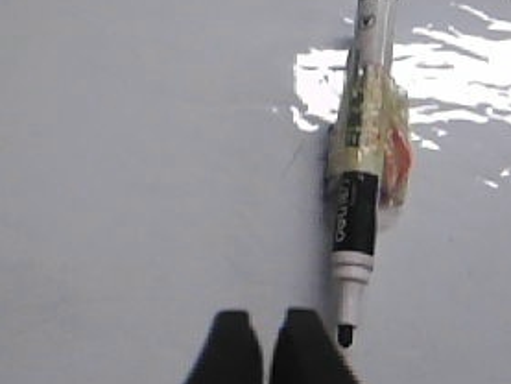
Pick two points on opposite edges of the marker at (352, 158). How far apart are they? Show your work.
Actual size ≈ 1.8 cm
Opposite edges: (330, 156), (382, 161)
Size in pixels = √((382 - 330)² + (161 - 156)²) = 52 px
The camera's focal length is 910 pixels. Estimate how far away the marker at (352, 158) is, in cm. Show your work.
Depth = focal length × actual size / size in pixels = 910 × 1.8 / 52 = 31.5 cm
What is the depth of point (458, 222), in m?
0.327
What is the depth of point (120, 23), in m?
0.362
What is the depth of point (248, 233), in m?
0.324
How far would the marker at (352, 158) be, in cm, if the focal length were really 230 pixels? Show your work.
Depth = focal length × actual size / size in pixels = 230 × 1.8 / 52 = 8.0 cm
